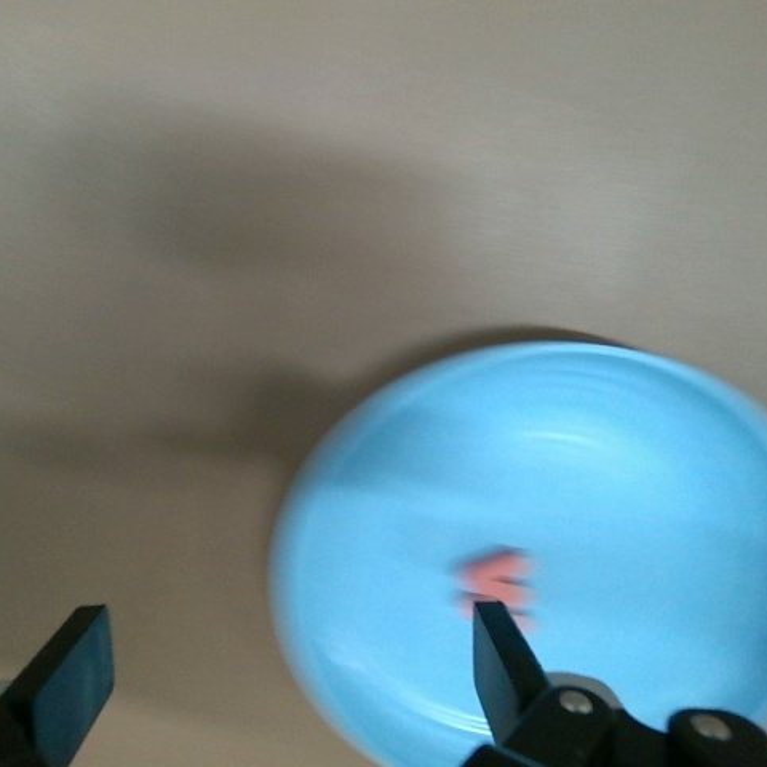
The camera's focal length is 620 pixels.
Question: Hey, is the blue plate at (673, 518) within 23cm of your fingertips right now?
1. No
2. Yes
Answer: 2

